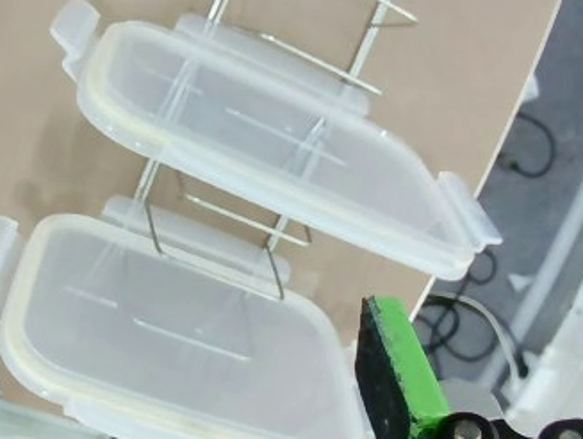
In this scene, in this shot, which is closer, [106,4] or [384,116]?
[106,4]

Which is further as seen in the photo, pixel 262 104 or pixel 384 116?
pixel 384 116

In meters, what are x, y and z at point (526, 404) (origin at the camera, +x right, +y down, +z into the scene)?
(0.633, 0.488, 1.605)

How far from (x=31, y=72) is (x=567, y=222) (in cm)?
154.7

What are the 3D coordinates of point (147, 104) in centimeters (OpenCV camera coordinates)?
(-5.6, -4.5, 24.6)

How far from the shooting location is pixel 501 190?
1560 mm

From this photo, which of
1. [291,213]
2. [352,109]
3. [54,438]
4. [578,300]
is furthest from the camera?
[578,300]

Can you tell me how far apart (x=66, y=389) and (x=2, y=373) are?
159mm

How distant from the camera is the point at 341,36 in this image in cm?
38.7

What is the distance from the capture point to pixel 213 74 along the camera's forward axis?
0.32 metres

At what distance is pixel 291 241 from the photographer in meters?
0.41

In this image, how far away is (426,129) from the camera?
41.9 centimetres

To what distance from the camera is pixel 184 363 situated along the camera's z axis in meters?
0.32

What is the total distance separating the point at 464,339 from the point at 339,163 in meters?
1.49

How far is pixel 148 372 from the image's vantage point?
0.988 feet

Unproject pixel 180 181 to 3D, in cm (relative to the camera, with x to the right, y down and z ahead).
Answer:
(-6.6, -2.3, 38.5)

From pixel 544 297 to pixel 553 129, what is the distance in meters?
0.45

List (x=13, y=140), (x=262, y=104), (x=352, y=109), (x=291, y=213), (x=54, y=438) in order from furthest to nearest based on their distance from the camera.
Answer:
(x=54, y=438), (x=352, y=109), (x=13, y=140), (x=262, y=104), (x=291, y=213)

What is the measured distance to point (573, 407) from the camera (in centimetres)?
146.6

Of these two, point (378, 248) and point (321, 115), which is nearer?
point (378, 248)

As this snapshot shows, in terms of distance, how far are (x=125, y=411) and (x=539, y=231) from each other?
1.52 meters

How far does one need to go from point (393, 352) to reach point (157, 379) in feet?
0.67

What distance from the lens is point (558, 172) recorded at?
1574 millimetres
